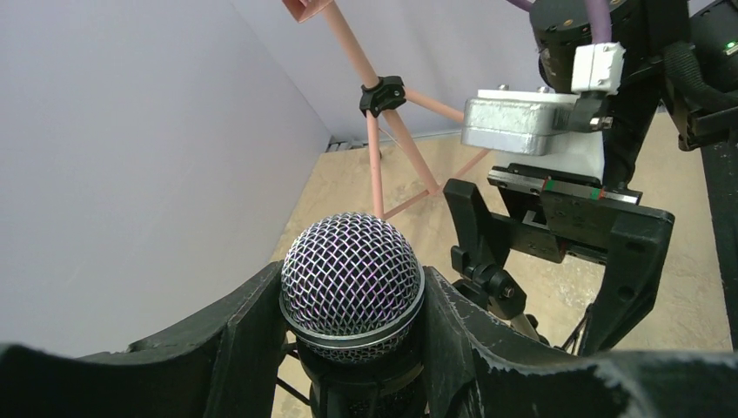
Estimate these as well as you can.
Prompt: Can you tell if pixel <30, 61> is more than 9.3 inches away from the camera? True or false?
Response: True.

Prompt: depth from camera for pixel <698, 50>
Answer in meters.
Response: 0.216 meters.

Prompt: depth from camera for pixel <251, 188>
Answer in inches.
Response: 29.4 inches.

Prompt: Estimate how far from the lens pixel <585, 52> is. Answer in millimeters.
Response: 160 millimeters.

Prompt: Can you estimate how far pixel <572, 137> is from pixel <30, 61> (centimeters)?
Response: 62.2 centimeters.

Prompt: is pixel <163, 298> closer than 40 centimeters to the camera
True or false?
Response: False.

